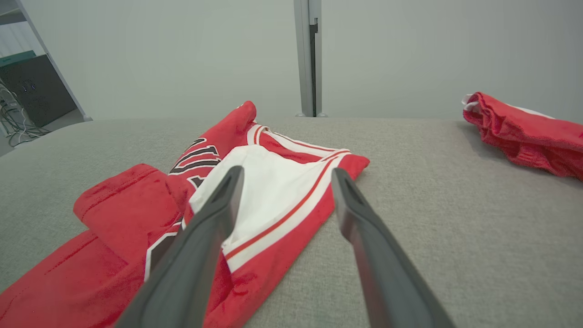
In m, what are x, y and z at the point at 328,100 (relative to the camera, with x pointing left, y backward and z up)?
(-0.114, -0.663, 0.179)

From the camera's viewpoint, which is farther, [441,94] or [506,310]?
[441,94]

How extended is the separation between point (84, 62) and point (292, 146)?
0.978 metres

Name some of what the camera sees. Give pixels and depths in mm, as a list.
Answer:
- garment [255,196]: 204 mm
- cloth [523,132]: 220 mm

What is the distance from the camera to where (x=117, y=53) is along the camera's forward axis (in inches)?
28.99

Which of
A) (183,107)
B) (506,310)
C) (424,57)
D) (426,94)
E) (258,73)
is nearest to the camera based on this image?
(506,310)

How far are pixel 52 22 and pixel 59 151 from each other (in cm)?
70.7

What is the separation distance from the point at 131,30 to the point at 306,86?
57.6cm

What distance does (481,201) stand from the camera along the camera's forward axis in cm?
20.4

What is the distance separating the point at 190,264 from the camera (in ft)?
0.200

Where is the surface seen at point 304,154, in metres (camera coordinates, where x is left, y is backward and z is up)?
(-0.019, -0.275, 0.008)

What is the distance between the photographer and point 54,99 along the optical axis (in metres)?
1.659

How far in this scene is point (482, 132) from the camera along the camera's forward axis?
0.277m

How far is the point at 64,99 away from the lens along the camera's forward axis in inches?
68.48

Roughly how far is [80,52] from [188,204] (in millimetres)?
1011

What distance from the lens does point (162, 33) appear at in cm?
66.0

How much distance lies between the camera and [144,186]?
0.744 ft

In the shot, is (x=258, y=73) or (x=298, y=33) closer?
(x=298, y=33)
